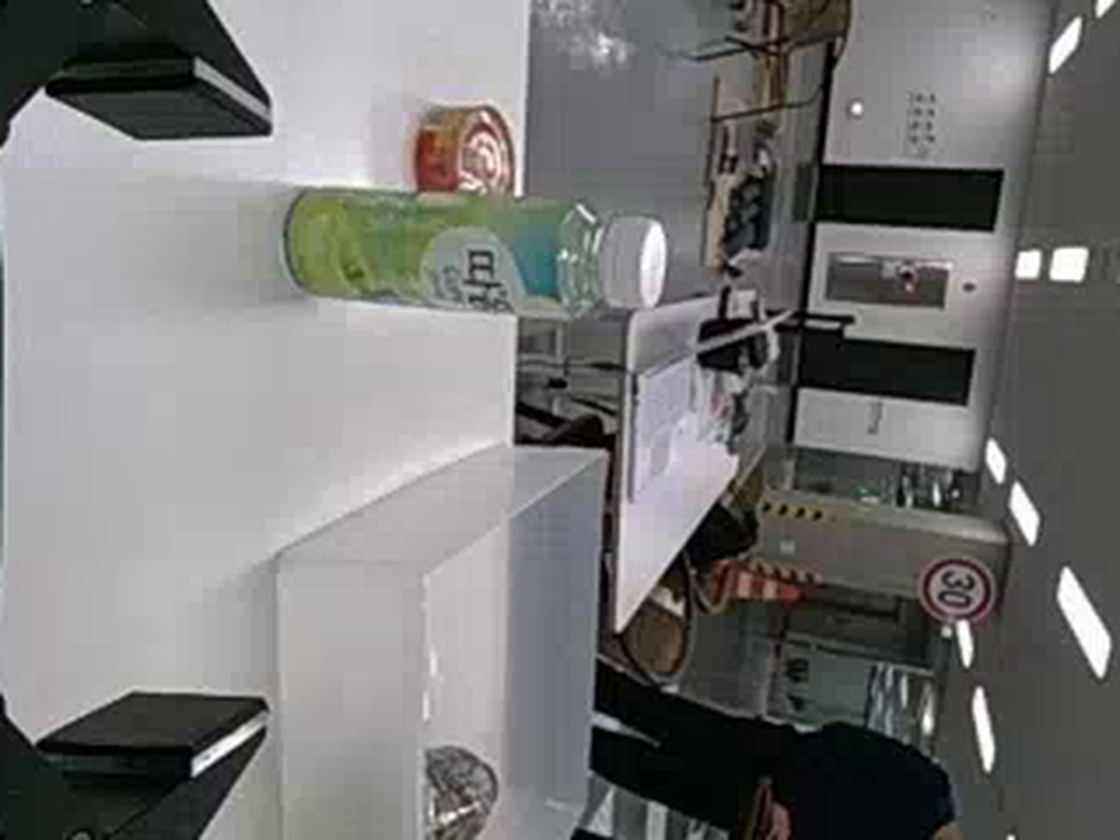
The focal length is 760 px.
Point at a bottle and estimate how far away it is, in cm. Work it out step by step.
Position in the image: (526, 257)
Edges: (470, 311), (481, 196)
Size in the image = √((481 - 470)² + (311 - 196)²) = 116 px
Physical size ≈ 5.1 cm
Depth = focal length · physical size / size in the image = 760 · 5.1 / 116 = 33.4 cm
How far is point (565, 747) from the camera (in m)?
0.658
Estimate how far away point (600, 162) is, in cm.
321.5
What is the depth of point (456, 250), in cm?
33.3
